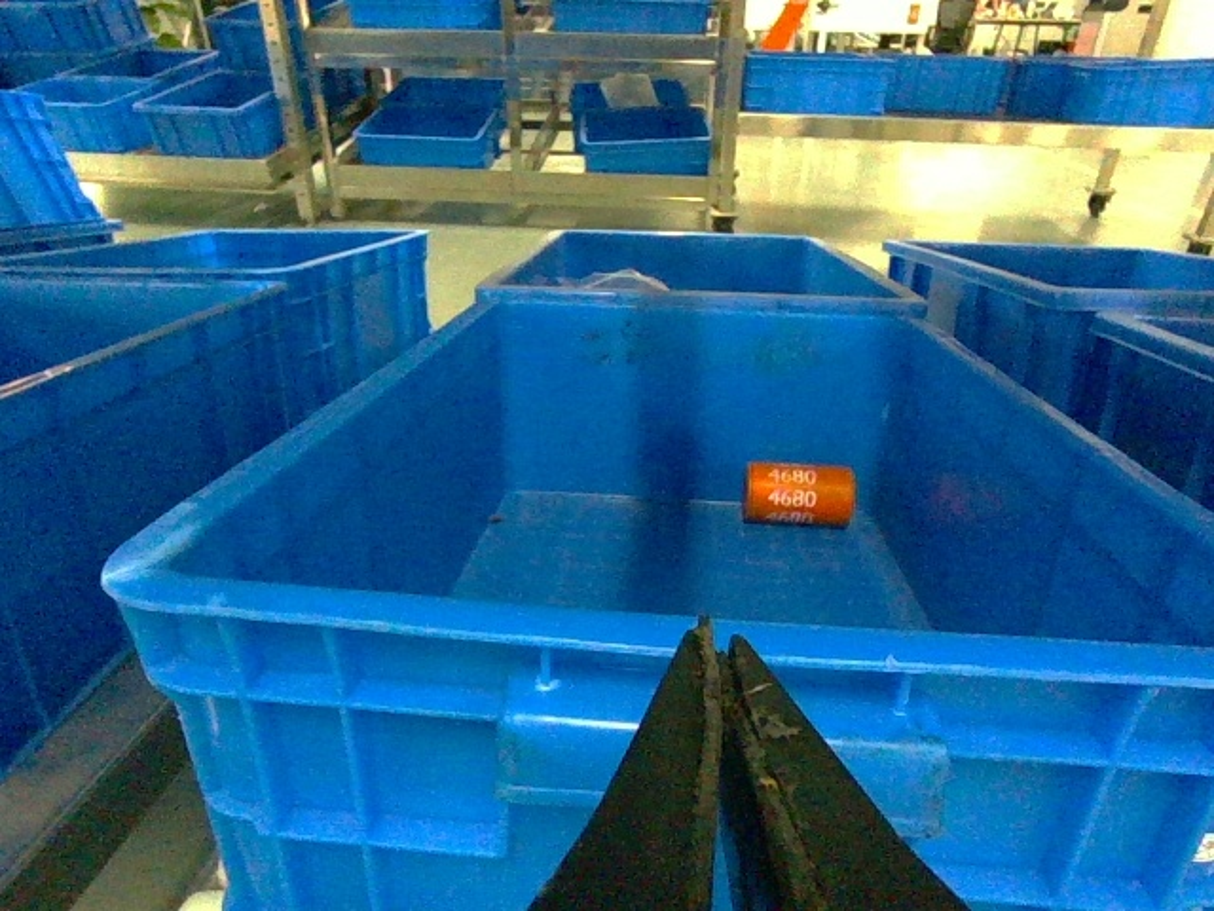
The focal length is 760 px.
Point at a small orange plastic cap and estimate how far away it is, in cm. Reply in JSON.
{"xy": [786, 494], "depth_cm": 55.4}
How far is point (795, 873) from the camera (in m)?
0.061
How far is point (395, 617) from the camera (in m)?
0.175
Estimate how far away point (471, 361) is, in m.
0.491
